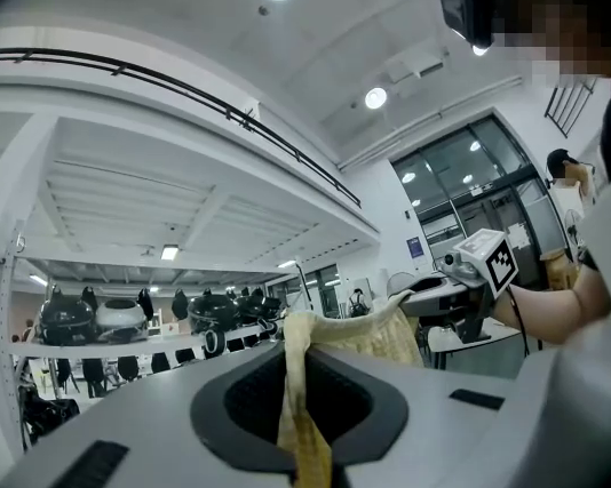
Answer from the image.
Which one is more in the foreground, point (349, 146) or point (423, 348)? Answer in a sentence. In the comparison between point (349, 146) and point (423, 348), the closer to the camera is point (423, 348).
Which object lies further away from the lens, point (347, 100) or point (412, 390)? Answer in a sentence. Of the two, point (347, 100) and point (412, 390), the farther is point (347, 100).
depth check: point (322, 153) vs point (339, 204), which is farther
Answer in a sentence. Of point (322, 153) and point (339, 204), the more remote from the camera is point (322, 153).
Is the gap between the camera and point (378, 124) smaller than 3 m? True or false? False
